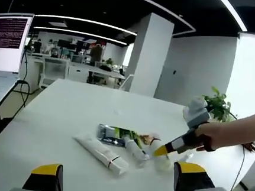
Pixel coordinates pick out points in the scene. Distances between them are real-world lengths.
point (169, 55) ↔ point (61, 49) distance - 4.01 meters
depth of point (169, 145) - 0.30 meters
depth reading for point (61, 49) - 4.23 meters
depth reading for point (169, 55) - 3.93 meters
